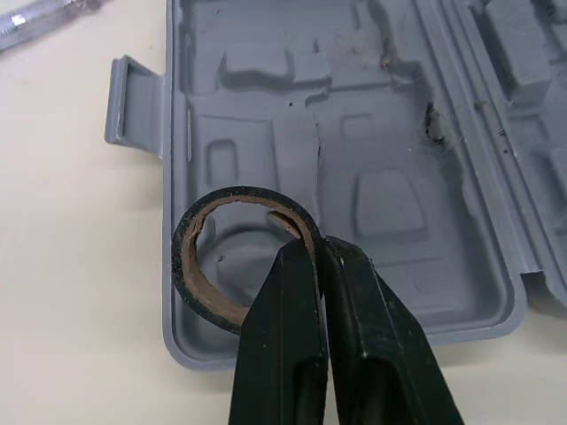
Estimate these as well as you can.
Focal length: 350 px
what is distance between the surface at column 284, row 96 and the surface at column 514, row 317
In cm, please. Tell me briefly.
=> Just about 12.3 cm.
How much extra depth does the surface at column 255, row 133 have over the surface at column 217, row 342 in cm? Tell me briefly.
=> The surface at column 255, row 133 is farther by 3.7 cm.
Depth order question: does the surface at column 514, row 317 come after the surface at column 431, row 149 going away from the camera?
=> No.
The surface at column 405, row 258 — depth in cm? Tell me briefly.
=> It's 13.3 cm away.
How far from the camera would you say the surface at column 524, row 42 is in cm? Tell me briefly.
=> Looks like 15.0 cm.
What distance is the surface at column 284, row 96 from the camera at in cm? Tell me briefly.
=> It's about 15.7 cm away.
